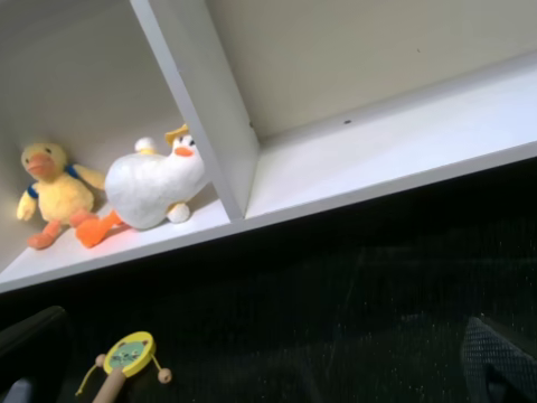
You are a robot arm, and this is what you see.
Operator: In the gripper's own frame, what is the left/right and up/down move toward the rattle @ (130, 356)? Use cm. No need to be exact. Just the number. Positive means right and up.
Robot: (-11, -21)
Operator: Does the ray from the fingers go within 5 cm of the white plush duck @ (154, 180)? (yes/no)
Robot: no
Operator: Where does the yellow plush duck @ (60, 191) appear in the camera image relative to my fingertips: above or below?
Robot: above
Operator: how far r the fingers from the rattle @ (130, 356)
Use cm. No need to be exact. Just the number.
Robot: 29
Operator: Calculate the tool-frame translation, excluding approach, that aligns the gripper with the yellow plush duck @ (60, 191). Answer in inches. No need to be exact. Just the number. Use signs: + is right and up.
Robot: (-9, -5)
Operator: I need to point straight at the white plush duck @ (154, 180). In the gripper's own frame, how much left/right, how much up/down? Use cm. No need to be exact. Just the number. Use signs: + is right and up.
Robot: (-9, -7)
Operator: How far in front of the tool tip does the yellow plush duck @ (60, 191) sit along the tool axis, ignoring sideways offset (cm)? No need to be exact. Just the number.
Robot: 32
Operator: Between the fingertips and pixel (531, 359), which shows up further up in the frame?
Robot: the fingertips
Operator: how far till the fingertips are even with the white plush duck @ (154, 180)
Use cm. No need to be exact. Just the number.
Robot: 24
